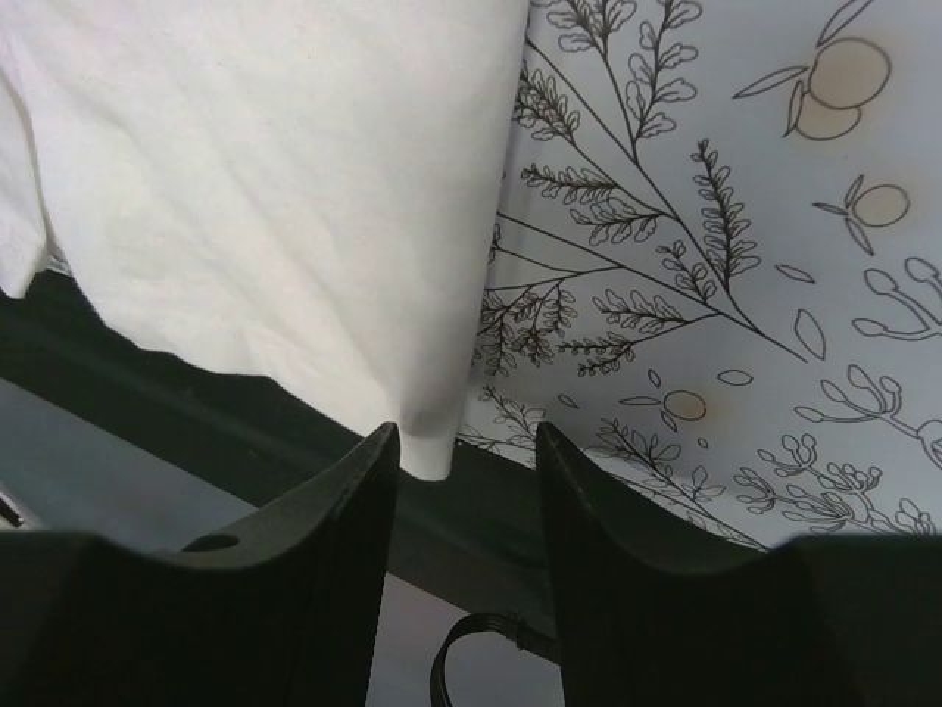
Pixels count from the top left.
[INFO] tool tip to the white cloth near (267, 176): 77 mm
